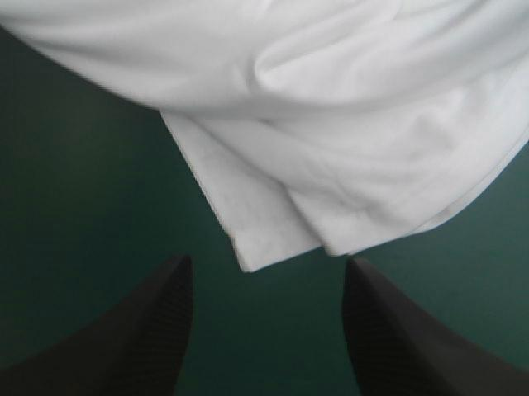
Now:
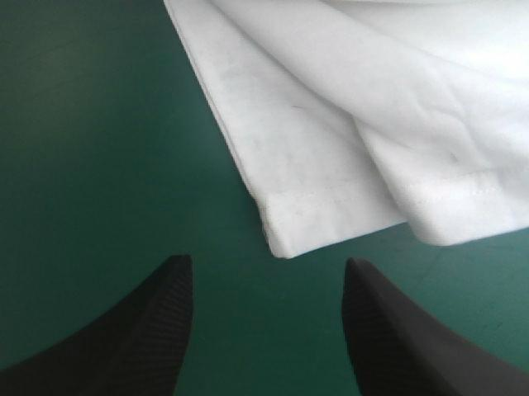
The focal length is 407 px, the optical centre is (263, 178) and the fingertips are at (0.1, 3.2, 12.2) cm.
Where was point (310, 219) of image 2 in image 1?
[264, 245]
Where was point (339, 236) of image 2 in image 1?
[284, 255]
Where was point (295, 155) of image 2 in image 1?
[252, 204]
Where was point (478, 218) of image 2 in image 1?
[358, 237]
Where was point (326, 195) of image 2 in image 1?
[274, 229]
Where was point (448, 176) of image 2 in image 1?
[339, 213]
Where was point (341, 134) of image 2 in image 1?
[279, 190]
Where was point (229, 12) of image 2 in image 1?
[202, 124]
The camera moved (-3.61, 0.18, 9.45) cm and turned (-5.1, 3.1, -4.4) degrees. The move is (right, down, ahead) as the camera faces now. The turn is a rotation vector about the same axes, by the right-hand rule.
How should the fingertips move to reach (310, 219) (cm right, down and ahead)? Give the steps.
Same point in image 1: (264, 245)
Lens distortion: small
With the camera's turn undone = (264, 245) rotated by (5.1, -3.1, 4.4) degrees = (238, 207)
Parallax in x = 238 - 310 = -72 px
Pixels from centre = 238 - 263 = -25 px
Depth = (focal length * move right - pixels from centre * move ahead) / parallax = (407 * (-3.61) - (-25) * 9.45) / (-72) = (-1469.27 - (-236.25)) / (-72) = -1233.02 / (-72) = 17.1 cm
Right of the camera = (x - centre x) * depth / focal length = (310 - 263) * 17.1 / 407 = 2.0 cm
Down from the camera = (y - centre y) * depth / focal length = (219 - 178) * 17.1 / 407 = 1.7 cm
From the fingertips = (right, down, depth) - fingertips = (2.0, 1.7, 17.1) - (0.1, 3.2, 12.2) = (1.9, -1.5, 4.9) cm
Is that point where the fingertips would close? no
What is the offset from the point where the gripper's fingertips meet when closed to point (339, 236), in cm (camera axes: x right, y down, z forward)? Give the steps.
Same point in image 1: (284, 255)
Lens distortion: small
With the camera's turn undone = (284, 255) rotated by (5.1, -3.1, 4.4) degrees = (257, 218)
Parallax in x = 257 - 339 = -82 px
Pixels from centre = 257 - 263 = -6 px
Depth = (focal length * move right - pixels from centre * move ahead) / parallax = (407 * (-3.61) - (-6) * 9.45) / (-82) = (-1469.27 - (-56.7)) / (-82) = -1412.57 / (-82) = 17.2 cm
Right of the camera = (x - centre x) * depth / focal length = (339 - 263) * 17.2 / 407 = 3.2 cm
Down from the camera = (y - centre y) * depth / focal length = (236 - 178) * 17.2 / 407 = 2.5 cm
From the fingertips = (right, down, depth) - fingertips = (3.2, 2.5, 17.2) - (0.1, 3.2, 12.2) = (3.1, -0.7, 5.0) cm
Is that point where the fingertips would close? no
